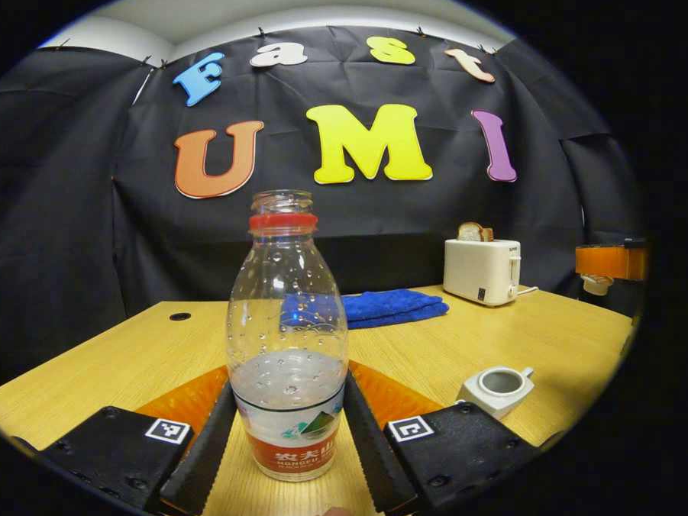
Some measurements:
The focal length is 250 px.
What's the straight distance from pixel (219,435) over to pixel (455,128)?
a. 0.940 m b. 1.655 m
a.
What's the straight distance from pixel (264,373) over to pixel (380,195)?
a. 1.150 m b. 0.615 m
b.
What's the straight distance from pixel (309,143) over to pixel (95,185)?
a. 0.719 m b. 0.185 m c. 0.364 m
a.
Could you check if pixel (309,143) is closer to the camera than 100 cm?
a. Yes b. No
a.
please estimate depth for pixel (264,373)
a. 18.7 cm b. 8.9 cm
b.
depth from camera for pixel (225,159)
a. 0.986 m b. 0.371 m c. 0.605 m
c.
